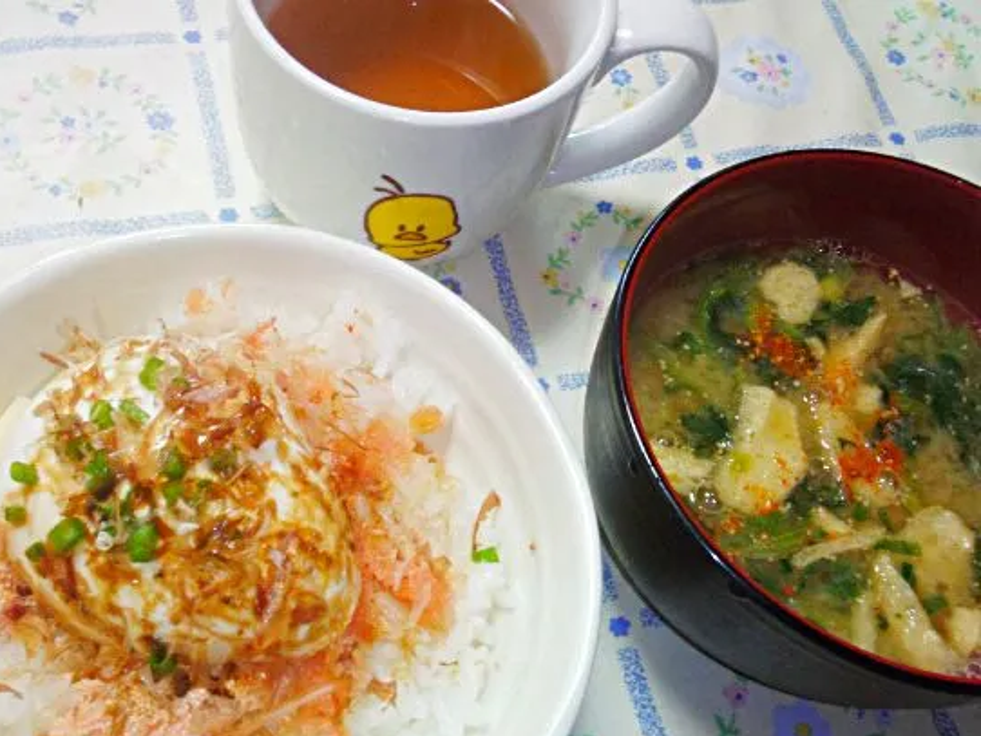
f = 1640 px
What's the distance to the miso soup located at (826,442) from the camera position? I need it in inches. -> Estimated at 12.9 inches.
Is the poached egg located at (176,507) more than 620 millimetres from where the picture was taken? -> no
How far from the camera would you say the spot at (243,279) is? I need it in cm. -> Estimated at 31.4 centimetres.
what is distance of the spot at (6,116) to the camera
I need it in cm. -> Maybe 35.9 centimetres.
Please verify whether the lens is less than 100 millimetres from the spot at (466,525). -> no
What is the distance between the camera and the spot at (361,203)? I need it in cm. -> I'd estimate 31.7 centimetres.
